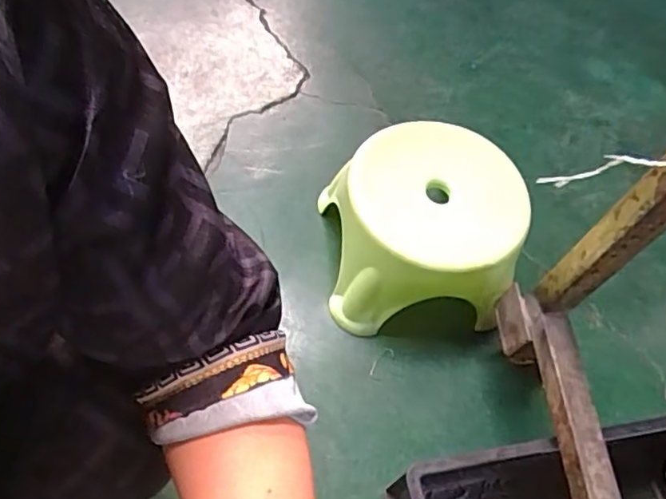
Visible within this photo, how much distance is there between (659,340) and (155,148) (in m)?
0.788

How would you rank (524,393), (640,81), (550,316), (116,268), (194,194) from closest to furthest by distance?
(116,268) → (194,194) → (550,316) → (524,393) → (640,81)

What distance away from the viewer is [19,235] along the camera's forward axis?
19.3cm

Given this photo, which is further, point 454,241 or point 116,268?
point 454,241

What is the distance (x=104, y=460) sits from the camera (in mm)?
312

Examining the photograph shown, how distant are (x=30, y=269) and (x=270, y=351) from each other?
0.142 m

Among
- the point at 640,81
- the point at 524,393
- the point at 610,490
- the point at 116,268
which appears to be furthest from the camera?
the point at 640,81

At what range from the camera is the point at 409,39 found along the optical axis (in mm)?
1060

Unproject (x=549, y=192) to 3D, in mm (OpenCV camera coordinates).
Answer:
(333, -89, 927)

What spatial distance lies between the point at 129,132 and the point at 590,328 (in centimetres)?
72.8

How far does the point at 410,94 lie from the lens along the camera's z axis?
3.243ft

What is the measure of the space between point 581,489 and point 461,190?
0.336 meters

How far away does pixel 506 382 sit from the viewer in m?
0.743

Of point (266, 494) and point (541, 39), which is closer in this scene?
point (266, 494)

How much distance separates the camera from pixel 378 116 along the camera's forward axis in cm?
93.5

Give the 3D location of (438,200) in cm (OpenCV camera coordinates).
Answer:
(12.6, -5.8, 71.2)

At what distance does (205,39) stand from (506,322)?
26.17 inches

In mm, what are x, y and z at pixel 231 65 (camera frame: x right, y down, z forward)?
(-163, -298, 944)

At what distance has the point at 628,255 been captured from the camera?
0.501 metres

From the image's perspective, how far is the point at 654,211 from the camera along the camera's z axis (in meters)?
0.449

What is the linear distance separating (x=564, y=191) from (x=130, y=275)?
2.618 feet

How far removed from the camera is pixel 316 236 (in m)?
0.822

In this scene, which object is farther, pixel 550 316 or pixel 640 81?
pixel 640 81
